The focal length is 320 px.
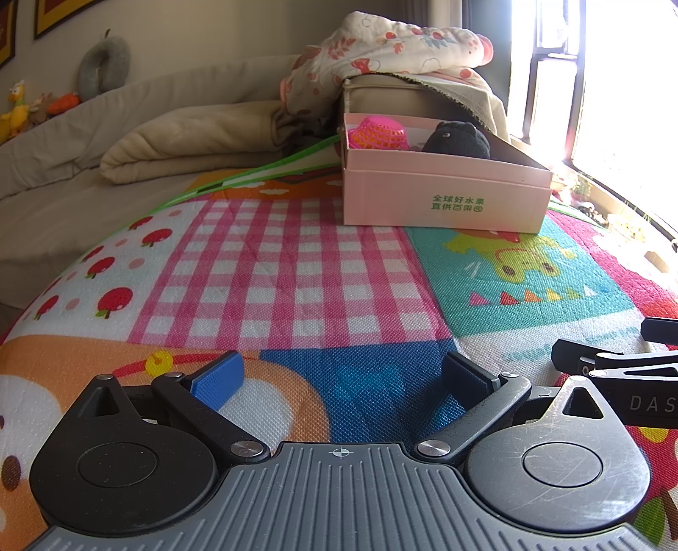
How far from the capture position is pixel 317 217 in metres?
0.290

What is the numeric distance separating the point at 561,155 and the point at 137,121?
10.127 ft

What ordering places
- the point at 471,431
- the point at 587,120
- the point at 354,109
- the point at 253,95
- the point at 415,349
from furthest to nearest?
the point at 587,120 > the point at 253,95 > the point at 354,109 > the point at 415,349 > the point at 471,431

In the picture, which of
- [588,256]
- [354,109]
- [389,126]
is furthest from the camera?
[354,109]

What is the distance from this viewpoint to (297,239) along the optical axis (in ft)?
0.849

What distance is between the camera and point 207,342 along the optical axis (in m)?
0.167

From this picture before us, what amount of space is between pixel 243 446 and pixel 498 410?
6.6 centimetres

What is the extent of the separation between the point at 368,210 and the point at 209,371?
19.7cm

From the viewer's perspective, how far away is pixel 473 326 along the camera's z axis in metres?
0.179

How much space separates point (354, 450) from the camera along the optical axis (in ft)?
0.201

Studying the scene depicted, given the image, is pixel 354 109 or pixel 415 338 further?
pixel 354 109

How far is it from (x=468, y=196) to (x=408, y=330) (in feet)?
0.481

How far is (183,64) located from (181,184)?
81.9 cm

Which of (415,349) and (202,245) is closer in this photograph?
(415,349)

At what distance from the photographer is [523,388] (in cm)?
8.2

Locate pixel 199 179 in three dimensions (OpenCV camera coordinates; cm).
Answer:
(-20.8, -15.0, 42.2)

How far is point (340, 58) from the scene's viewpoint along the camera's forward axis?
0.444 metres

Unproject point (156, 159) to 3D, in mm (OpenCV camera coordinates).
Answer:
(-412, -272, 593)

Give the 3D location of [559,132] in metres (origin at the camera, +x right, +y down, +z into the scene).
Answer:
(2.027, -1.364, 2.163)

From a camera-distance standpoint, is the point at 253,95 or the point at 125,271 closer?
the point at 125,271

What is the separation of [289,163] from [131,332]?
31.4 cm

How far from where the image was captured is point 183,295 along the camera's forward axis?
0.641 ft

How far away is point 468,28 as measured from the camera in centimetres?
60.3
